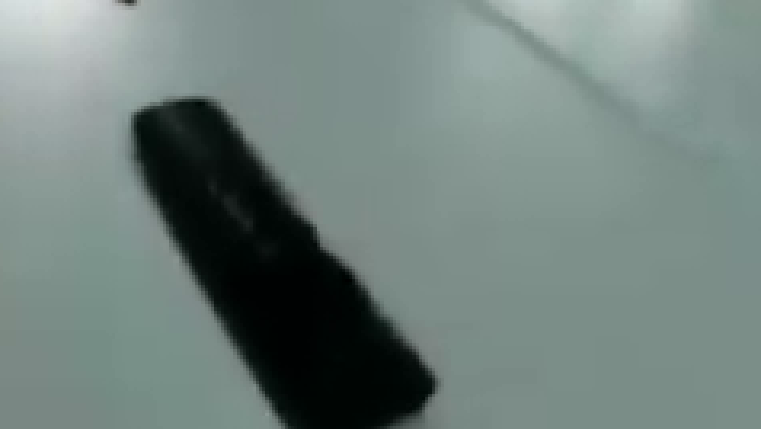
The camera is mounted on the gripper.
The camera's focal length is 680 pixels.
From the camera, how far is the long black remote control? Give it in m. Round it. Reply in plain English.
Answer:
About 0.17 m.
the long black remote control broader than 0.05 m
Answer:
No.
